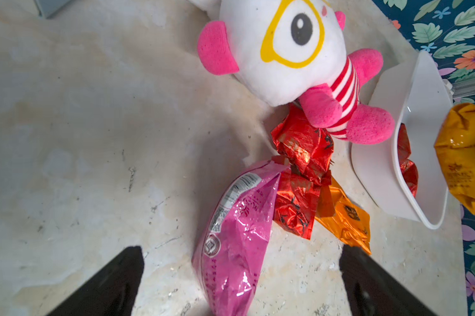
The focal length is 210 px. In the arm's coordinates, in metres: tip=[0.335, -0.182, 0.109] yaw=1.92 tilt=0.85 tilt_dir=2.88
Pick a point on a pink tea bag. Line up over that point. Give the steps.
Pink tea bag: pixel (234, 209)
Spot straight below the gripper: (182, 223)
Error right in the image ≈ 0.027 m
Error up in the image ≈ 0.012 m
Image right, in the arm's axes = (cos(yaw), sin(yaw)) = (cos(1.92), sin(1.92)) = (-0.342, 0.940)
Image up, in the arm's axes = (-sin(yaw), cos(yaw)) = (-0.940, -0.342)
Move = error right · image right + error up · image up = 0.027 · (-0.342, 0.940) + 0.012 · (-0.940, -0.342) = (-0.021, 0.021) m
Goal = tip + move = (0.335, -0.182) + (-0.021, 0.021) = (0.314, -0.161) m
Length of the move = √((-0.021)² + 0.021²) = 0.030 m
Already lined up (within 0.02 m)? 0.030 ≥ 0.02, so no
